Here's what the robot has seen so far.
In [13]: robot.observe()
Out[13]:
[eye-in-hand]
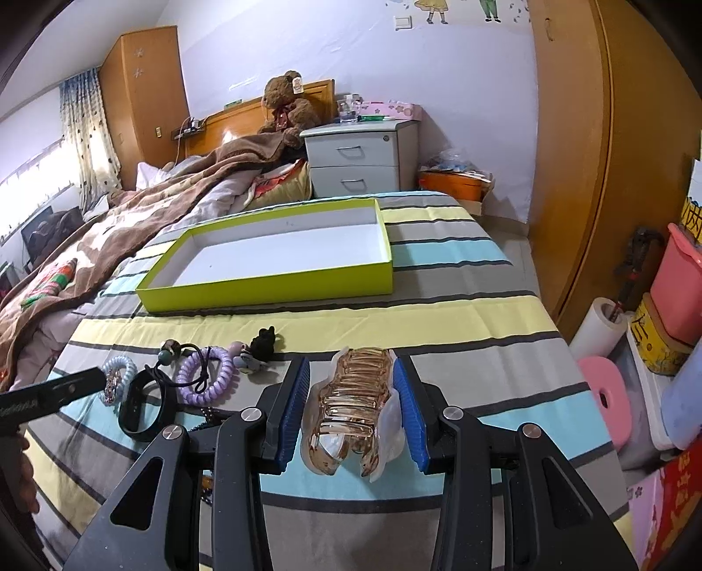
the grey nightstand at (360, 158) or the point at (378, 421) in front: The point at (378, 421)
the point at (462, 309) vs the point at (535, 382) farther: The point at (462, 309)
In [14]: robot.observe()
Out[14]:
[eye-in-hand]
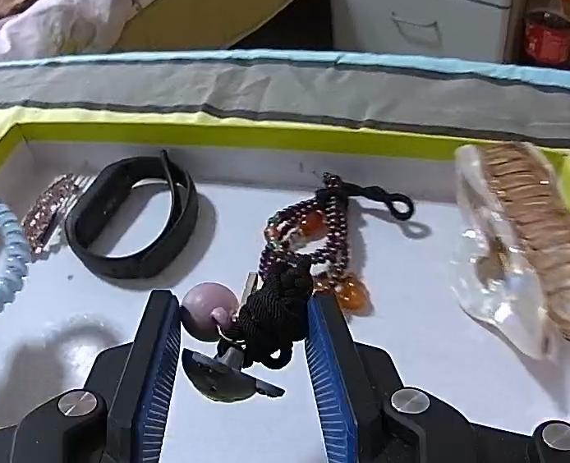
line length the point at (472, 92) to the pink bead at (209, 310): 22 centimeters
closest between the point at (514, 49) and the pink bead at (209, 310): The pink bead at (209, 310)
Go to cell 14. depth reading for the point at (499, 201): 16 centimeters
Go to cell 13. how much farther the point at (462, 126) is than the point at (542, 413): 93 centimeters
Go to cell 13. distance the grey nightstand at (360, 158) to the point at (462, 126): 61 centimeters
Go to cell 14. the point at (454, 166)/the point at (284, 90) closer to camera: The point at (454, 166)
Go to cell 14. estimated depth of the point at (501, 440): 7 centimeters
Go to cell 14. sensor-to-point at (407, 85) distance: 28 centimeters
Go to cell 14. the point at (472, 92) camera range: 27 centimeters
